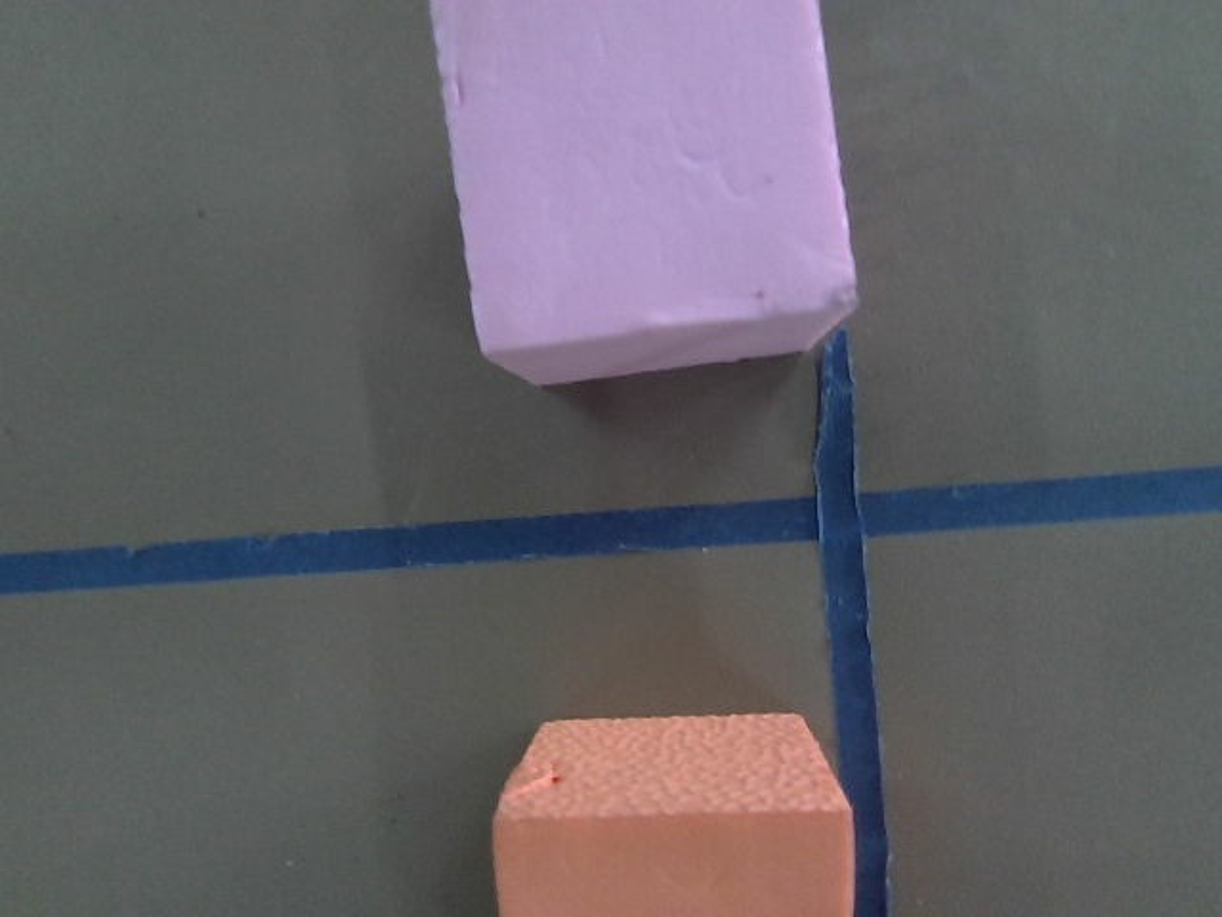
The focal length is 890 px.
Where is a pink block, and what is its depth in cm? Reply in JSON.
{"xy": [640, 180], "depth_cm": 14.3}
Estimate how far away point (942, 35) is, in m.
0.20
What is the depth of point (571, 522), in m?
0.20
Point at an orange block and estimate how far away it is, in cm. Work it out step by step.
Location: (669, 824)
Edges: (495, 814), (852, 814)
Size in pixels = 852 - 495 = 357 px
Physical size ~ 5.6 cm
Depth = focal length * physical size / size in pixels = 890 * 5.6 / 357 = 14.0 cm
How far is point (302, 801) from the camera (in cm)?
20.7
